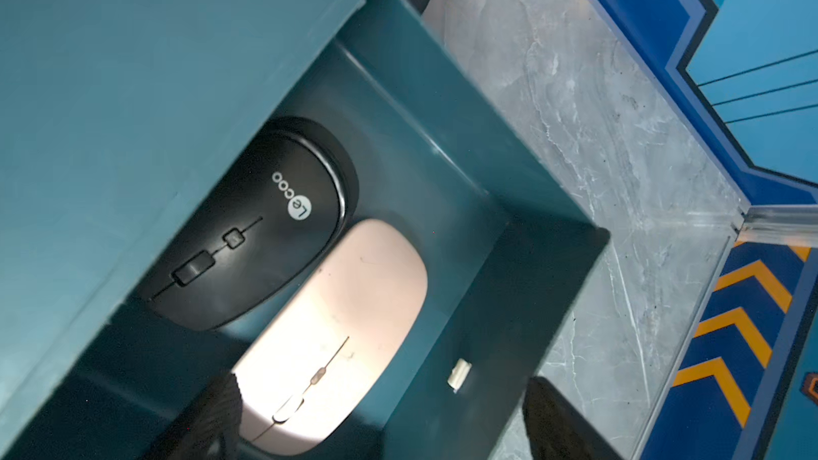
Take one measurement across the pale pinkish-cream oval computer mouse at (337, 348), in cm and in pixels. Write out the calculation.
Actual size ≈ 5.5 cm
Edge pixels: (286, 305), (375, 380)
Size in the image = √((375 − 286)² + (380 − 305)²) = 116 px
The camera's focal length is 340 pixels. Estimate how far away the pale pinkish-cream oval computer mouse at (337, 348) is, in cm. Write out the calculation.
Distance = focal length × actual size ÷ size in the image = 340 × 5.5 ÷ 116 = 16.1 cm
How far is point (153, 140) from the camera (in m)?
0.096
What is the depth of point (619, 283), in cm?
44.9
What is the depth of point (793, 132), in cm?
44.0
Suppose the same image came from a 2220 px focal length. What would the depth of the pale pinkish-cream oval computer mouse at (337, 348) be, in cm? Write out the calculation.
Distance = focal length × actual size ÷ size in the image = 2220 × 5.5 ÷ 116 = 105.3 cm
